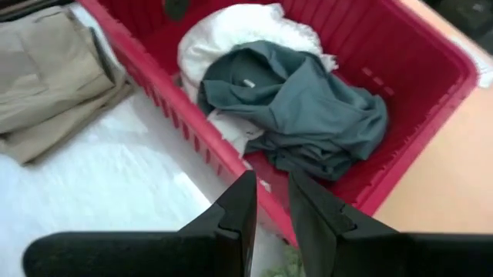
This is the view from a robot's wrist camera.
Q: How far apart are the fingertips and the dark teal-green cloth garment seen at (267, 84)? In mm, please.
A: The gap is 392 millimeters.
